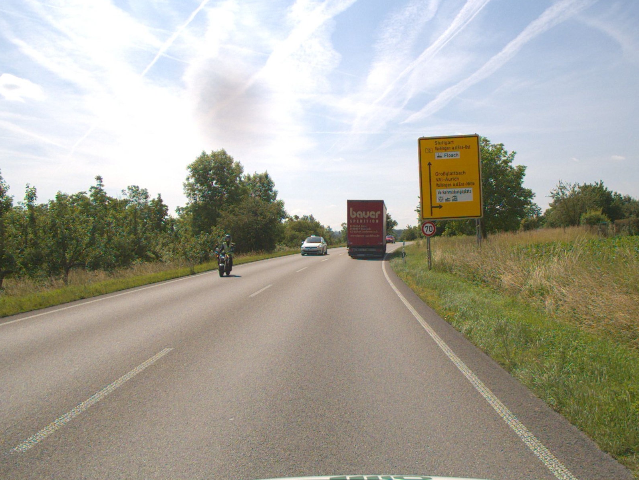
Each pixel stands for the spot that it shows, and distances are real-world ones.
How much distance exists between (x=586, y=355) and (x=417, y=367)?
1.93 meters

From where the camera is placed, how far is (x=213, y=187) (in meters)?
67.9

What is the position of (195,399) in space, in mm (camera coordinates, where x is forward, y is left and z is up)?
(6207, 1185, -1448)

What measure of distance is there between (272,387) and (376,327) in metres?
4.56

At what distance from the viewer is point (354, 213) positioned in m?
44.2

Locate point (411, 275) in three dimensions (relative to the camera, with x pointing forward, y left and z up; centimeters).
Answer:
(2446, -352, -130)

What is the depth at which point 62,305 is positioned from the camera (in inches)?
592

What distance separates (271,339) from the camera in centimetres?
977

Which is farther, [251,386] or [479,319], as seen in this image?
[479,319]

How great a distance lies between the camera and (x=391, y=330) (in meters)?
10.6

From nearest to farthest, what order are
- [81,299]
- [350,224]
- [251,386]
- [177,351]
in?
[251,386]
[177,351]
[81,299]
[350,224]

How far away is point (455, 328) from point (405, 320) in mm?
1258

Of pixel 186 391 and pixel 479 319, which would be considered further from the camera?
pixel 479 319

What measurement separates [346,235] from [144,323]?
3262cm

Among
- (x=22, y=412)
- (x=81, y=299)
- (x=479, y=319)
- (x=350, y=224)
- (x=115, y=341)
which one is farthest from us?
(x=350, y=224)

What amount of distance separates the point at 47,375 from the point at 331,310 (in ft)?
23.6

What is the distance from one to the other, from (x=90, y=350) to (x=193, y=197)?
6226 centimetres

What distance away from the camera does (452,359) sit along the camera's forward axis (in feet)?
26.9

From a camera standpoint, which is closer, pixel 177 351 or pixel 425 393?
pixel 425 393

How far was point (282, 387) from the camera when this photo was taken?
21.7 ft

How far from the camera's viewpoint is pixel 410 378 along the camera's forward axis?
23.1 feet

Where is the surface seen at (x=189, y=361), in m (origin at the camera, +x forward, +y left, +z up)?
(7.97, 1.58, -1.42)

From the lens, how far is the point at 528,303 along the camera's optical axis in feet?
45.0
